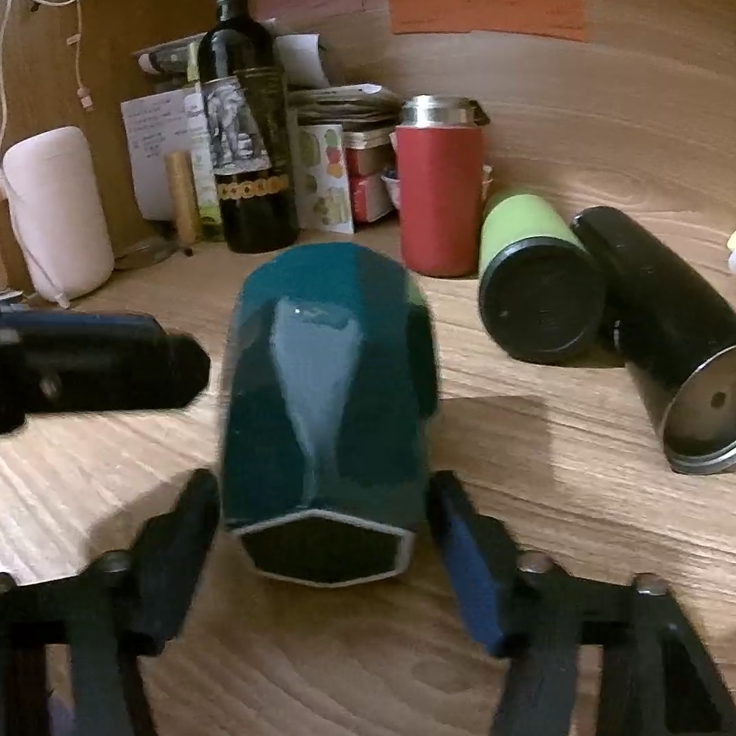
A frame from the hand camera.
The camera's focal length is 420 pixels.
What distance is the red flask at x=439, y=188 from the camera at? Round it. Its depth is about 25 cm.
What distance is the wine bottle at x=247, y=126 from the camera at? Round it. Its depth is about 30 cm.
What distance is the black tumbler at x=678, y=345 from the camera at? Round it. Its depth is about 11 cm.
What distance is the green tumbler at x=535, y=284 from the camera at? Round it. Its depth is about 17 cm.
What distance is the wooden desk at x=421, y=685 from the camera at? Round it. Its depth is about 9 cm.
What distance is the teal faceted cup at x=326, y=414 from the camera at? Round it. Its depth is about 9 cm.
